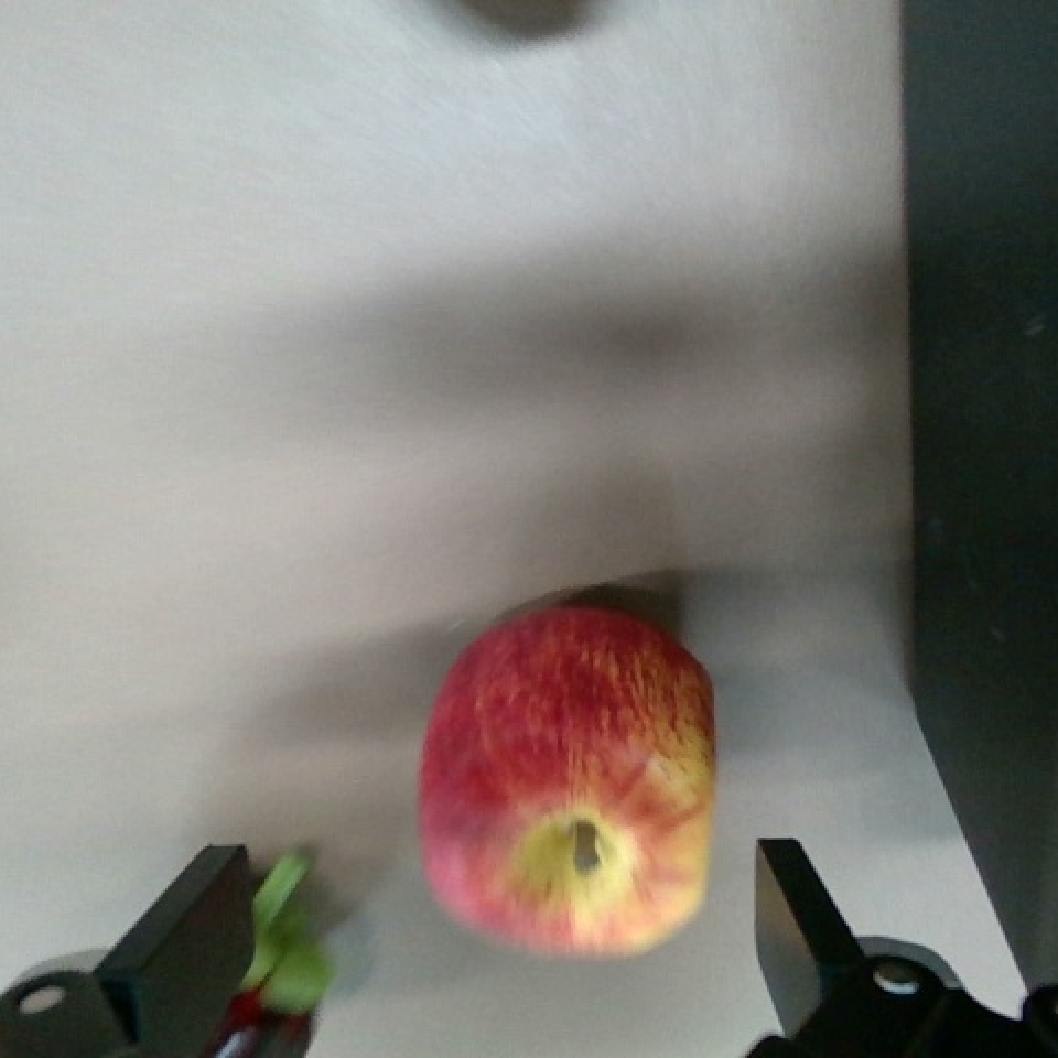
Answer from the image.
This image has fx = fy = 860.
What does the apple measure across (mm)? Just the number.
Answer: 58
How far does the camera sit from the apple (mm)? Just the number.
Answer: 159
